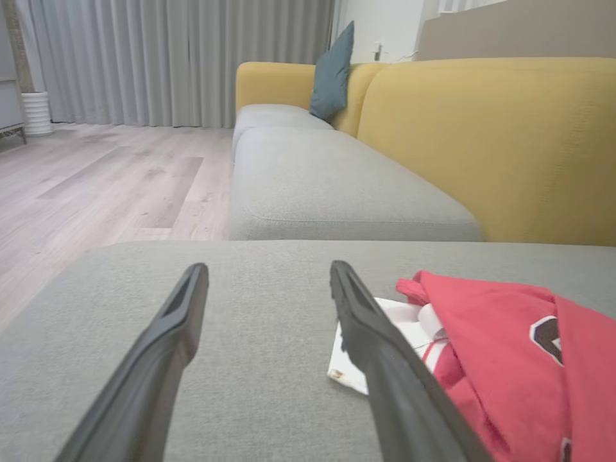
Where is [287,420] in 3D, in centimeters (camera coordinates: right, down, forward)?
(-1.5, 13.8, 22.0)

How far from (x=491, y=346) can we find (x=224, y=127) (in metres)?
3.844

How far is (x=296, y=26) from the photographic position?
3377 mm

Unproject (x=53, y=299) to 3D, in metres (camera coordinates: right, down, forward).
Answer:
(-0.288, 0.077, 0.315)

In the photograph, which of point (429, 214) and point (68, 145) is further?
point (68, 145)

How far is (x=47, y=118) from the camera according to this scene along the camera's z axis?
2.611 meters

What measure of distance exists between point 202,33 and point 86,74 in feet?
4.353

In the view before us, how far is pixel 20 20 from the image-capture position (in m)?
2.501

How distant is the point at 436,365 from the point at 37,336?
1.191ft

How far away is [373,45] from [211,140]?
157.9 centimetres

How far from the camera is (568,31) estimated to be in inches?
37.67

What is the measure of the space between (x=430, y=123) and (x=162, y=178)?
1.483m

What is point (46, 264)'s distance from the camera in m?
0.938

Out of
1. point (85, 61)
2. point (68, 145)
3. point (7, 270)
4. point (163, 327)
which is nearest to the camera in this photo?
point (163, 327)

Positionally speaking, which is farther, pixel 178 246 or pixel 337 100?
pixel 337 100

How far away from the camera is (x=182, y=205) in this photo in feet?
4.924

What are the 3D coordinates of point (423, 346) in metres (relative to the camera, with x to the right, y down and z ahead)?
(0.099, 0.100, 0.277)

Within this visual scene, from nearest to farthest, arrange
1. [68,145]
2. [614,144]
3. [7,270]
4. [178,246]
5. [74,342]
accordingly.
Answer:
[74,342], [178,246], [614,144], [7,270], [68,145]

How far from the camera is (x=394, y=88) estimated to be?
4.285 ft

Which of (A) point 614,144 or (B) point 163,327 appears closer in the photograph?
(B) point 163,327

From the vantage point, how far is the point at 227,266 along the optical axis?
0.395m

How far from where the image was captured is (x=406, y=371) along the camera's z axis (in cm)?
6.7

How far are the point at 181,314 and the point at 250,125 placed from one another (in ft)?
5.748
